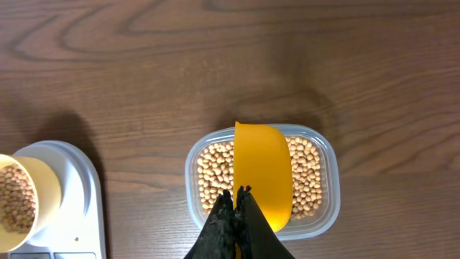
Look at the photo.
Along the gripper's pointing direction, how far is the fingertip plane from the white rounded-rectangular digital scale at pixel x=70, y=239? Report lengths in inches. 6.5
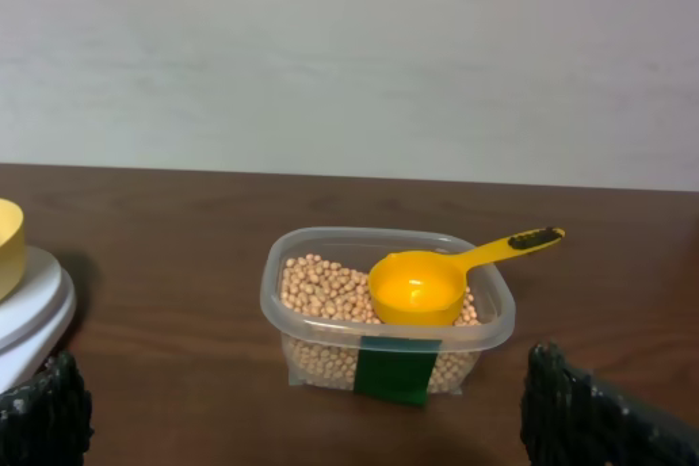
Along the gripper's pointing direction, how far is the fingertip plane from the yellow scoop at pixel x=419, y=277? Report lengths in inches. 7.6
